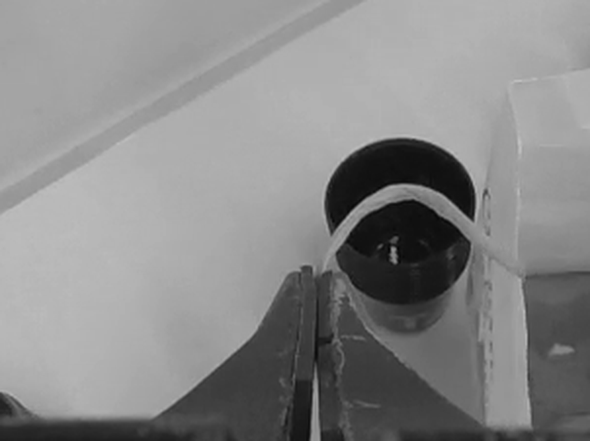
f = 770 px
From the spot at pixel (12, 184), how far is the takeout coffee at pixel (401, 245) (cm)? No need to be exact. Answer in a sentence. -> It comes to 37 cm.
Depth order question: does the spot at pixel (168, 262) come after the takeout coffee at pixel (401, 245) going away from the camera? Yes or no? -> yes
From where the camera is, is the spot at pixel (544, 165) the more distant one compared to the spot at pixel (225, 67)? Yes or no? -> no
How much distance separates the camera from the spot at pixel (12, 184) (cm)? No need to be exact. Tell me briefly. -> 69 cm.
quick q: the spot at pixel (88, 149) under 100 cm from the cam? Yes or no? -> yes
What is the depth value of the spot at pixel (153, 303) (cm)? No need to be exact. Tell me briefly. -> Roughly 60 cm from the viewpoint.
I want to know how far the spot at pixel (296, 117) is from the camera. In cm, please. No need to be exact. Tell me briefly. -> 67 cm from the camera.
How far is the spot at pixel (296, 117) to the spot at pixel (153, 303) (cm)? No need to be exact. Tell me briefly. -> roughly 20 cm
